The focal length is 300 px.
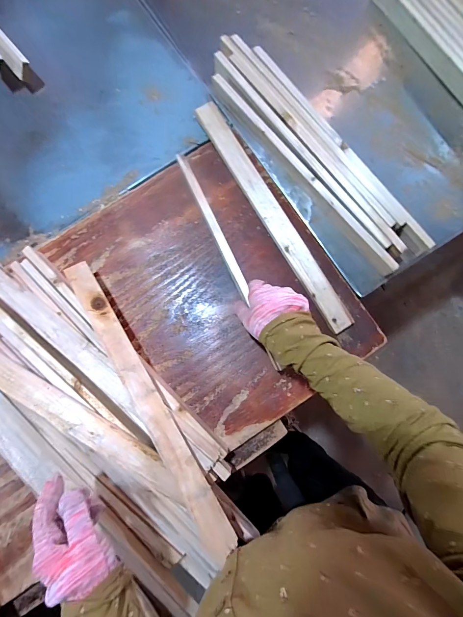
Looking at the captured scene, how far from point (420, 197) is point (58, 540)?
75.7cm

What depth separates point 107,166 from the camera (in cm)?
60.3

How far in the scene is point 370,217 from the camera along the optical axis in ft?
1.743

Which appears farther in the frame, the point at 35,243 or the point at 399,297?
the point at 399,297

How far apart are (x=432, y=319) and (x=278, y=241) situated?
1.050 metres

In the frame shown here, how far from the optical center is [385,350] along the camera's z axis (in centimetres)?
124.1

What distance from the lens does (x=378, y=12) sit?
64.0 cm

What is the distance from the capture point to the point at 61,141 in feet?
2.030

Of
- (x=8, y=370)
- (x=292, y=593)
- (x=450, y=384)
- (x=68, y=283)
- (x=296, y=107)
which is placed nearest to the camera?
(x=292, y=593)

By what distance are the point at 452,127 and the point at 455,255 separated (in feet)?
2.677

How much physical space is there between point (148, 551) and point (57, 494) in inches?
8.39

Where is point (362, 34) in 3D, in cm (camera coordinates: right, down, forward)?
(27.6, -57.7, 64.2)

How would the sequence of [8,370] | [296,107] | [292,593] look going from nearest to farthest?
1. [292,593]
2. [8,370]
3. [296,107]

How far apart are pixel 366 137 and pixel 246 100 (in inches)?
9.72

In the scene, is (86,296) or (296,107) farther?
(296,107)

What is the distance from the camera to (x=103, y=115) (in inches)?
24.42

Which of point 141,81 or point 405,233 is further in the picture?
point 141,81

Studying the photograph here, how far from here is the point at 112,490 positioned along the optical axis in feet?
1.535

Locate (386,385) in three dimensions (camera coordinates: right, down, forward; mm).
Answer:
(179, 89, 352)

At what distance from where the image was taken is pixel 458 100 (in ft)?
2.026

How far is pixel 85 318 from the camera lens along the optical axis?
1.644 ft

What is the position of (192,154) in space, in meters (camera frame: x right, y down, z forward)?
(-0.076, -0.298, 0.591)

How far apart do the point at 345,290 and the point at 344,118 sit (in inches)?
13.98
